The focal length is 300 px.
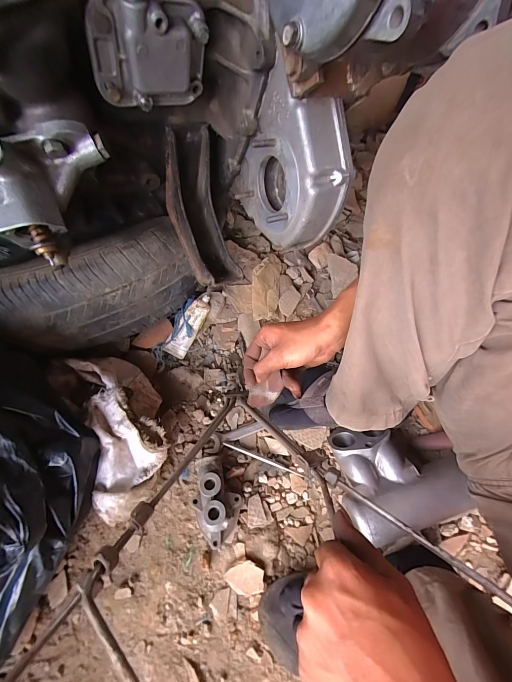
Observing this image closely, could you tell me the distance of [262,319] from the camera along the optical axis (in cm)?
58.9

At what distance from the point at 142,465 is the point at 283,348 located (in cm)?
29.2

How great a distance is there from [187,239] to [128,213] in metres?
0.118

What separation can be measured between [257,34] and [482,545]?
740 mm

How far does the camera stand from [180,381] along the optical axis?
1.779 ft

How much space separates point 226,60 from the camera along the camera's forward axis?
1.072ft

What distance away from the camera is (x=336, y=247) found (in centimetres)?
68.4

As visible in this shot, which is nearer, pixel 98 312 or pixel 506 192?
pixel 506 192

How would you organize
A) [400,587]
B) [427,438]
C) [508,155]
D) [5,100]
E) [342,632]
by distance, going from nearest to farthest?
[508,155], [342,632], [400,587], [5,100], [427,438]

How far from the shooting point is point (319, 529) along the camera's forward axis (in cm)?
47.3

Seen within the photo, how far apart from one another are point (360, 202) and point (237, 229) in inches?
13.91

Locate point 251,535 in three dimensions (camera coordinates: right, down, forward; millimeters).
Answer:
(-6, 294, 452)

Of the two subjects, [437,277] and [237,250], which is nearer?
[437,277]

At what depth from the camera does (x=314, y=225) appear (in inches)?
15.08

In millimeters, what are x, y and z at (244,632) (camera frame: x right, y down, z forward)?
(-15, 403, 415)

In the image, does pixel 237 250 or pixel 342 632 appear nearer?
pixel 342 632

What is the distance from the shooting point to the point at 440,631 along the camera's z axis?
0.269 meters

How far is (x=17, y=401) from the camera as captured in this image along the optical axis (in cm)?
38.2

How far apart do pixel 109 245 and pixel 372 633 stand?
1.610 feet

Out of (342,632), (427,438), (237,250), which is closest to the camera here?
(342,632)

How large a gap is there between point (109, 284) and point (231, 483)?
36.0cm

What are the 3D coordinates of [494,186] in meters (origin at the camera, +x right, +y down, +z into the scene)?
(0.107, -0.070, 0.135)

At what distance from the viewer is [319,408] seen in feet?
1.525
